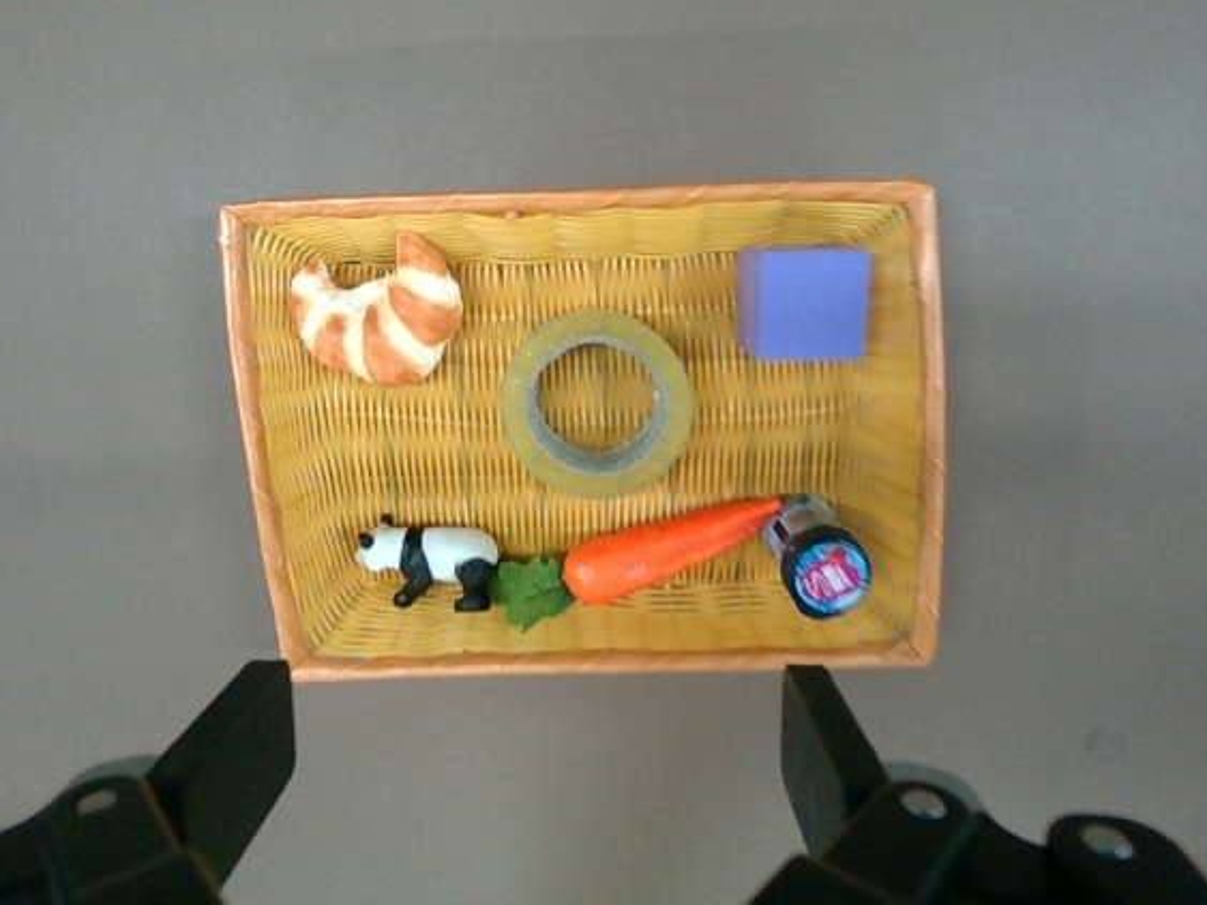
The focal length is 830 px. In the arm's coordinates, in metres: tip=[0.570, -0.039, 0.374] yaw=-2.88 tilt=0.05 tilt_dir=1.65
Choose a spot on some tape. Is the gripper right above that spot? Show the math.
Tape: at (618, 470)
Where the gripper would land: (579, 418)
Error right in the picture: about 0.024 m
Error up in the picture: about -0.024 m
Picture right, in the arm's axes = (cos(yaw), sin(yaw)) = (cos(-2.88), sin(-2.88)) = (-0.966, -0.259)
Picture up, in the arm's axes = (-sin(yaw), cos(yaw)) = (0.259, -0.966)
Move = error right * picture right + error up * picture up = 0.024 * (-0.966, -0.259) + (-0.024) * (0.259, -0.966) = (-0.029, 0.017) m
Target = tip + move = (0.570, -0.039) + (-0.029, 0.017) = (0.541, -0.022) m
Length of the move = sqrt((-0.029)^2 + 0.017^2) = 0.034 m
Lined up (within 0.02 m)? 0.034 >= 0.02, so no
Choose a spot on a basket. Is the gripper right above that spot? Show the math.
Basket: at (341, 453)
Where the gripper would land: (579, 418)
Error right in the picture: about -0.152 m
Error up in the picture: about -0.019 m
Picture right, in the arm's axes = (cos(yaw), sin(yaw)) = (cos(-2.88), sin(-2.88)) = (-0.966, -0.259)
Picture up, in the arm's axes = (-sin(yaw), cos(yaw)) = (0.259, -0.966)
Move = error right * picture right + error up * picture up = -0.152 * (-0.966, -0.259) + (-0.019) * (0.259, -0.966) = (0.142, 0.058) m
Target = tip + move = (0.570, -0.039) + (0.142, 0.058) = (0.712, 0.019) m
Length of the move = sqrt(0.142^2 + 0.058^2) = 0.153 m
Lined up (within 0.02 m)? 0.153 >= 0.02, so no
